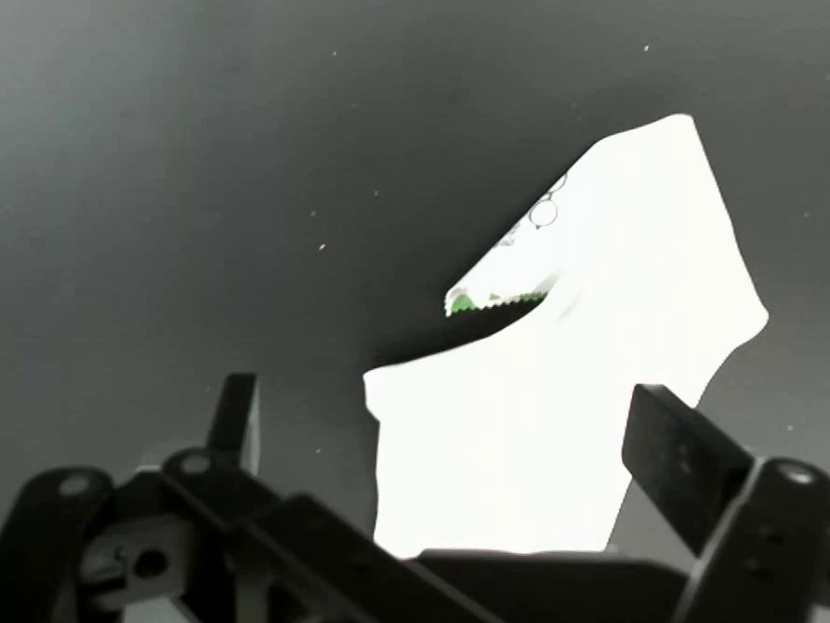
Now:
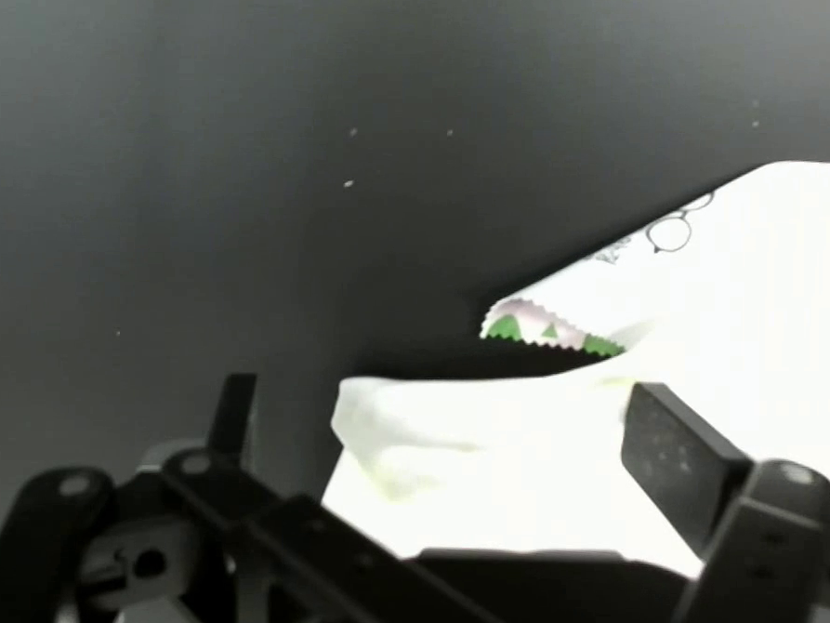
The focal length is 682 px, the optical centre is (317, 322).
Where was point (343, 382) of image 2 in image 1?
[365, 375]
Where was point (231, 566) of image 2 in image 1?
on the gripper
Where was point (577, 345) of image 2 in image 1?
[515, 301]
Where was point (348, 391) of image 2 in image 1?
[368, 382]
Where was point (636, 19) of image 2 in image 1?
[468, 83]
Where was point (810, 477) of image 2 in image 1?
on the gripper
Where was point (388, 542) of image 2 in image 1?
[433, 470]
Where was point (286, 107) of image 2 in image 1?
[262, 213]
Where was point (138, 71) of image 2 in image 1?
[160, 223]
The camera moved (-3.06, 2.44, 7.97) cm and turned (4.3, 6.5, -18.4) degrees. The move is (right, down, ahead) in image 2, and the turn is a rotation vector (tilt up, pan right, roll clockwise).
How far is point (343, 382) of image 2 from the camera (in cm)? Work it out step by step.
Same point in image 1: (365, 375)
Lens distortion: small
Corrected for the turn = (365, 375) rotated by (-4.3, -6.5, 18.4) degrees = (261, 426)
Parallax in x = 261 - 343 = -82 px
Pixels from centre = 261 - 317 = -56 px
Depth = (focal length × move right - pixels from centre × move ahead) / parallax = (682 × (-3.06) - (-56) × 7.97) / (-82) = (-2086.92 - (-446.32)) / (-82) = -1640.6 / (-82) = 20.0 cm
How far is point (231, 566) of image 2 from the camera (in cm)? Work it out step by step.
Same point in image 1: it moves with the camera, so can't triangulate
Depth by eye ≈ 9.8 cm
